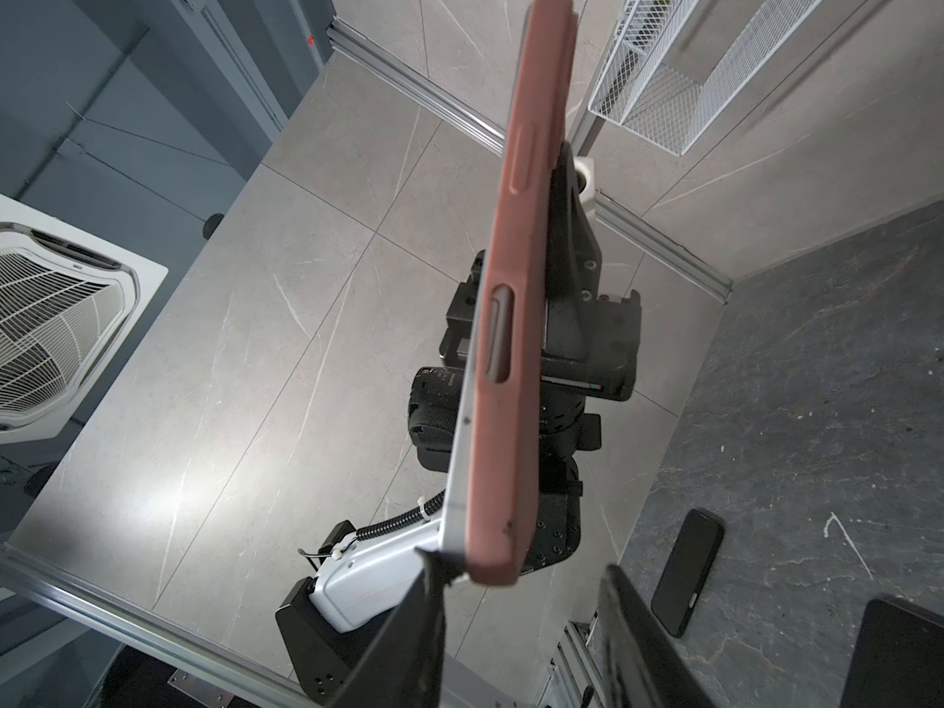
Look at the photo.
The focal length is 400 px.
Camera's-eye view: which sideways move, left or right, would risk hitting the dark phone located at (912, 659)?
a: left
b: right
b: right
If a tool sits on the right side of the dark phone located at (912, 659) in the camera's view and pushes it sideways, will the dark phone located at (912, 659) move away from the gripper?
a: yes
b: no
b: no
